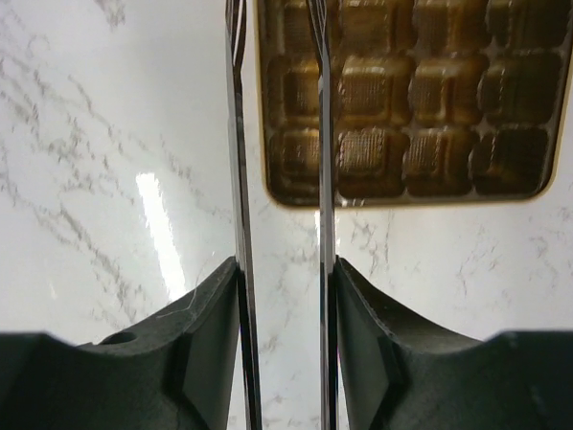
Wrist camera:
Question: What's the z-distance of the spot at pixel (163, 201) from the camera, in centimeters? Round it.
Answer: 29 centimeters, roughly.

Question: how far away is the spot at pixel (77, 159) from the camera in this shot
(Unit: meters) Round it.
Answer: About 0.28 meters.

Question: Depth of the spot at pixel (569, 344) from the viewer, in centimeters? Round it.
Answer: The camera is 3 centimeters from the spot at pixel (569, 344).

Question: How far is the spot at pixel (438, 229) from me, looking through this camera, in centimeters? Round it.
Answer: Estimated at 30 centimeters.

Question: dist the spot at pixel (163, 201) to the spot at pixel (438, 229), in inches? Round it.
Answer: Close to 9 inches.

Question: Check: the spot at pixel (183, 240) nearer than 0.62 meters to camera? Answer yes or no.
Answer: yes

